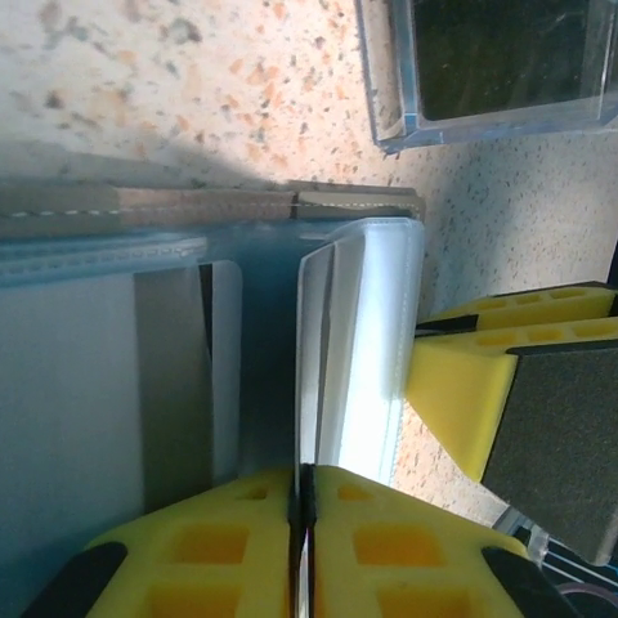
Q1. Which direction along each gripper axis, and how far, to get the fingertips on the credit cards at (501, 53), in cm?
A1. 4 cm to the right; 7 cm up; 5 cm forward

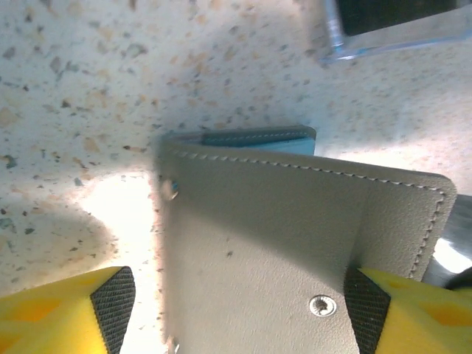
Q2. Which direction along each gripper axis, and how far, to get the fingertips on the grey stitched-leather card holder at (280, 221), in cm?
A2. 1 cm to the right; 2 cm up; 1 cm forward

